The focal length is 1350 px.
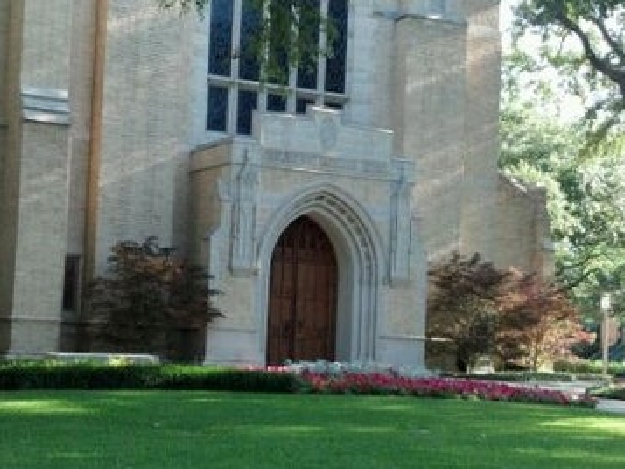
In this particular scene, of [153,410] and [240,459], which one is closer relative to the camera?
[240,459]

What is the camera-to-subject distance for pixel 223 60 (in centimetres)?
2821

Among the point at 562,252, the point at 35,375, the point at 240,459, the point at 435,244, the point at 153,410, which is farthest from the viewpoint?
the point at 562,252

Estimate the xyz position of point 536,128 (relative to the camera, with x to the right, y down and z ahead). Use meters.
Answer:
(9.68, -4.58, 58.95)

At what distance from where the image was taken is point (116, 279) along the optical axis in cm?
2514

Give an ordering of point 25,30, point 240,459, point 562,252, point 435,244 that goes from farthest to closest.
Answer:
point 562,252 > point 435,244 > point 25,30 > point 240,459

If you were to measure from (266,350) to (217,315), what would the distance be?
2.49 metres

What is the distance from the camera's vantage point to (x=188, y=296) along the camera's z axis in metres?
24.9

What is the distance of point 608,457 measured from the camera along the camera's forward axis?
433 inches

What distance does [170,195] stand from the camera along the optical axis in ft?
88.2

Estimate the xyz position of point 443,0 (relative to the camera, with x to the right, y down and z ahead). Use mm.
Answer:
(2904, -5177, 30099)

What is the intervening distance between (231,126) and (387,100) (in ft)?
11.9

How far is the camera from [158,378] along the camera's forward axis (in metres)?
18.2

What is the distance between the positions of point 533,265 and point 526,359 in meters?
3.08

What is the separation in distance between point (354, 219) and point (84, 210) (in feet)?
17.5

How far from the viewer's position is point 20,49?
2503cm

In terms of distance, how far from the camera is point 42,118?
2466 centimetres

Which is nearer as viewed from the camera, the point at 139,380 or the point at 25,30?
the point at 139,380

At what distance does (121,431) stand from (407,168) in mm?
16130

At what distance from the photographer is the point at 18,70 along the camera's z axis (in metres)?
25.0

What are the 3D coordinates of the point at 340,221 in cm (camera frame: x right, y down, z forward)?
(56, -26, 2695)

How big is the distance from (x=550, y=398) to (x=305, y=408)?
5.10 m

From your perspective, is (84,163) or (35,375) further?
(84,163)
